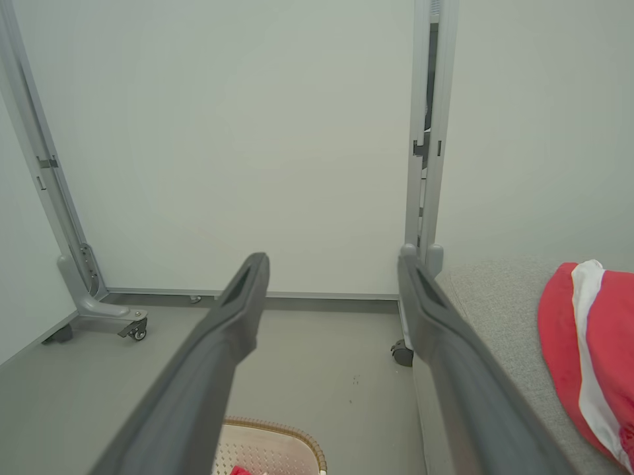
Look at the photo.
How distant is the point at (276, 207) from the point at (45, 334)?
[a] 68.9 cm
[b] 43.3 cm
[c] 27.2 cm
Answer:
[a]
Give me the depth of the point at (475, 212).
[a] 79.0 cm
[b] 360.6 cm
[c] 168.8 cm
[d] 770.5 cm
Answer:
[a]
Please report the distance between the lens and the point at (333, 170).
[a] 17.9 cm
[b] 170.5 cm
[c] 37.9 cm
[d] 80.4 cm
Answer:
[d]
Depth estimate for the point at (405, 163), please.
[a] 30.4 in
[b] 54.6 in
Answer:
[a]
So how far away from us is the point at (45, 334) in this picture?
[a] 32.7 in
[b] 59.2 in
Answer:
[a]
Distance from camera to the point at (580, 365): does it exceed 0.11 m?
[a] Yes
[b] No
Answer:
[a]
